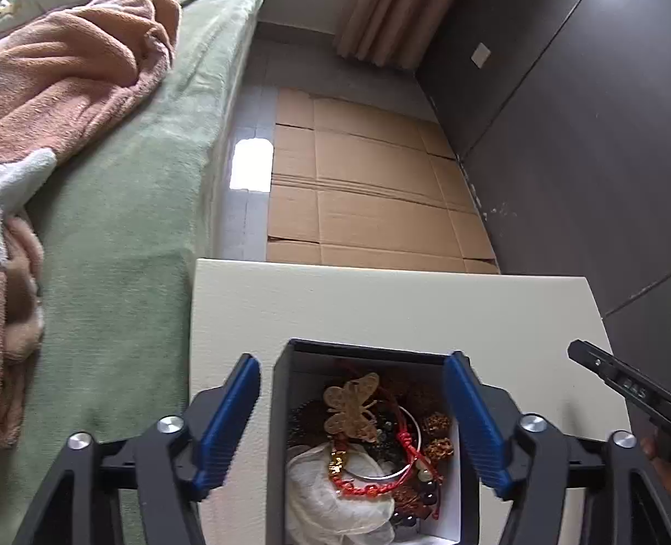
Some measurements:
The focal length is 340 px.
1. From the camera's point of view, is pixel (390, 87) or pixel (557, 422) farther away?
Pixel (390, 87).
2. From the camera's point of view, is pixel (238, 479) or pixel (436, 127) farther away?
Pixel (436, 127).
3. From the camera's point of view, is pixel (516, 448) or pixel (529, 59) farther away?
Pixel (529, 59).
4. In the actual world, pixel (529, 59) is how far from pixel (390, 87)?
27.6in.
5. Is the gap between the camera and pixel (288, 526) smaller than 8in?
Yes.
